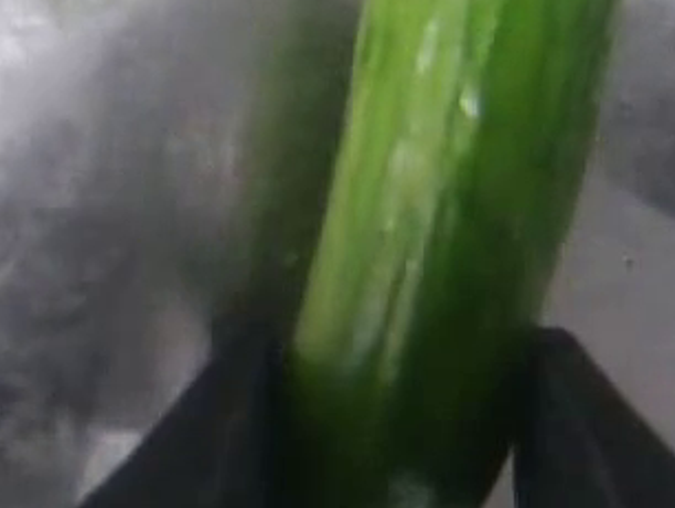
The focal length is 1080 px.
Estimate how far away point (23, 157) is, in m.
0.12
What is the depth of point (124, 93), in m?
0.12
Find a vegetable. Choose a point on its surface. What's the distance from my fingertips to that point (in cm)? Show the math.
Where the fingertips would meet: at (399, 413), depth ≈ 12.0 cm
Vegetable: at (444, 261), depth ≈ 9.9 cm
Forward = object depth - fingertip depth = 9.9 - 12.0 = -2.1 cm
Right of the fingertips ≈ 0.4 cm
Down from the fingertips ≈ -1.9 cm
Total distance = √(forward² + right² + down²) = √((-2.1)² + 0.4² + (-1.9)²) = 2.9 cm
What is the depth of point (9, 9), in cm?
11.7
